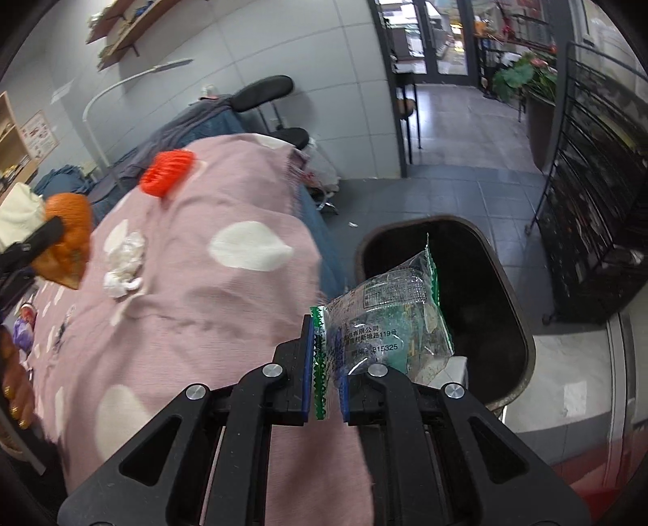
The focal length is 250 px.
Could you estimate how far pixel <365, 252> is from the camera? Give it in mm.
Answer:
Roughly 374 mm
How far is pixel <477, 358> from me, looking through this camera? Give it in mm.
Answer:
Roughly 375 mm
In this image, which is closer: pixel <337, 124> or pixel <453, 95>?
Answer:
Pixel <337, 124>
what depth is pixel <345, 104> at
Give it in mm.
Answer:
Roughly 1045 mm
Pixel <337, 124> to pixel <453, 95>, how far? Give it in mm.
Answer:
Roughly 2748 mm
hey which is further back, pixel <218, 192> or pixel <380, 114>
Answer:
Pixel <380, 114>
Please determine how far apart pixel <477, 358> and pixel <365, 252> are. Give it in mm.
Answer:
Roughly 293 mm
